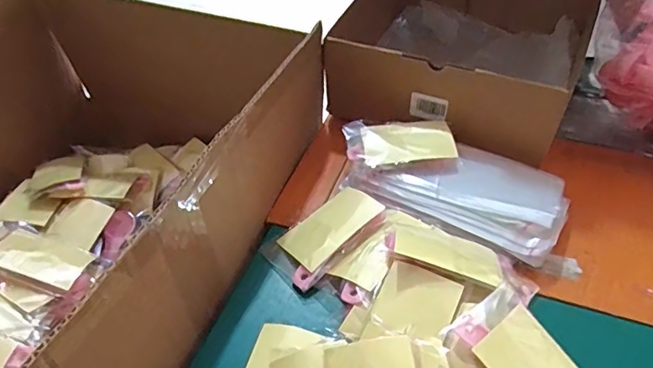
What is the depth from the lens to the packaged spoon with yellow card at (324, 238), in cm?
45.6
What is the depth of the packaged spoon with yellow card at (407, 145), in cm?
51.4
